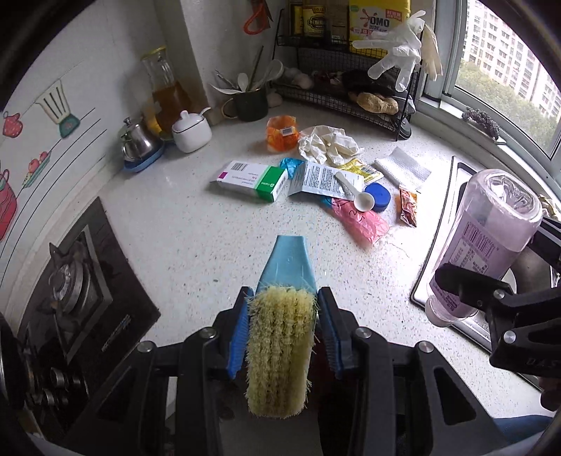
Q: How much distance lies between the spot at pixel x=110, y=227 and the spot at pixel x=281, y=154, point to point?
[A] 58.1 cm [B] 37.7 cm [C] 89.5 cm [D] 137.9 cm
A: B
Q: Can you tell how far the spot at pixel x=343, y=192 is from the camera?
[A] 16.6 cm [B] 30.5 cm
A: B
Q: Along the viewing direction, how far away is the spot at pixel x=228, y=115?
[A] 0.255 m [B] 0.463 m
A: B
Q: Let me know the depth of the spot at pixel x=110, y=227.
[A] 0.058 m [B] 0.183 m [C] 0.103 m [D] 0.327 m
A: D
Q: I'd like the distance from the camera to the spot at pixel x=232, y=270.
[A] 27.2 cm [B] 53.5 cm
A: A
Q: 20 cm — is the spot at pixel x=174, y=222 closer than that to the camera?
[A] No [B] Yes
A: A
